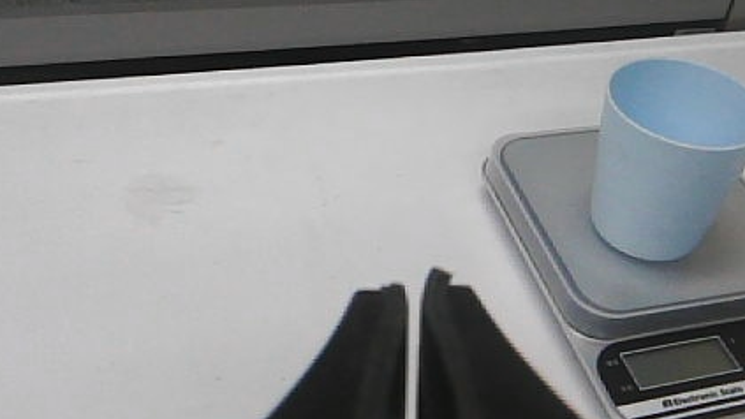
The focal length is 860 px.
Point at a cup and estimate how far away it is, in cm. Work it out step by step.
Pixel: (666, 111)
Opposite edges: (617, 247), (706, 67)
Apparent size = √((706 - 617)² + (247 - 67)²) = 201 px
True size ≈ 10.0 cm
Depth = focal length × true size / apparent size = 860 × 10.0 / 201 = 42.8 cm
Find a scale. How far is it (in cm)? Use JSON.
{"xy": [717, 340], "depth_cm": 42.2}
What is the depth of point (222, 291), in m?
0.448
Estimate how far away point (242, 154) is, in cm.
54.2
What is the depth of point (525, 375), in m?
0.092
